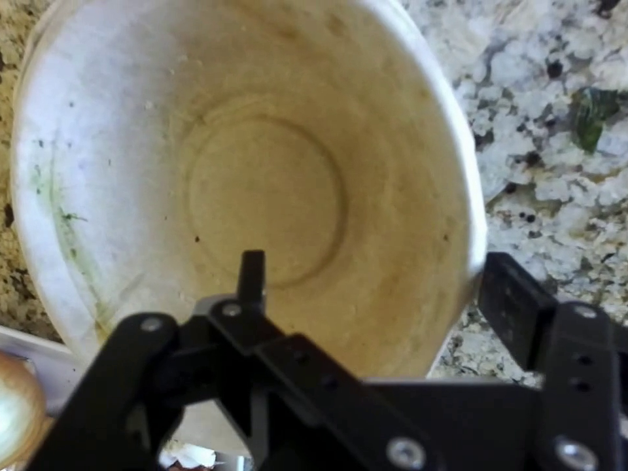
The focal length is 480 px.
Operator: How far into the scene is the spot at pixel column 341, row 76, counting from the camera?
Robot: The camera is 19.7 centimetres from the spot at pixel column 341, row 76.
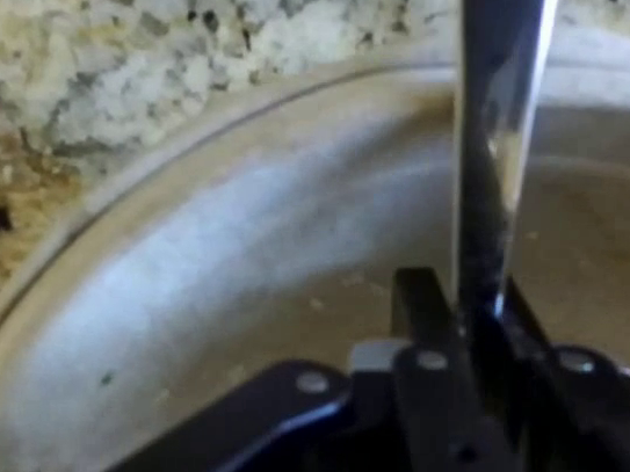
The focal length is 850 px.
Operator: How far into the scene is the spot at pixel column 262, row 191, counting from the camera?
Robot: The camera is 14.5 centimetres from the spot at pixel column 262, row 191.
